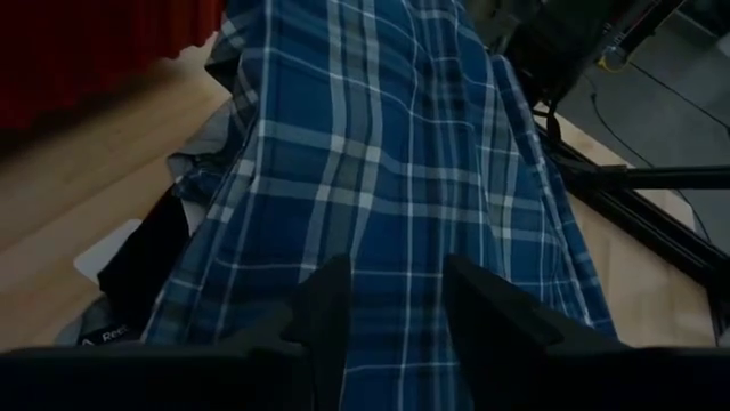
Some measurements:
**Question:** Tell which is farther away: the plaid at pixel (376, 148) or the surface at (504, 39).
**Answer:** the surface at (504, 39)

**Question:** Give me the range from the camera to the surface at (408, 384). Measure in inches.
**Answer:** 5.8 in

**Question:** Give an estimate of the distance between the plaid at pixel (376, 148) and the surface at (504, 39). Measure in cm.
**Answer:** 37.4 cm

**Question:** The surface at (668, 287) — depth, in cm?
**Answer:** 46.8 cm

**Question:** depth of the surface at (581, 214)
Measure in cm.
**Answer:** 49.0 cm

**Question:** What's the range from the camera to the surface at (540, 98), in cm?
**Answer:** 45.7 cm

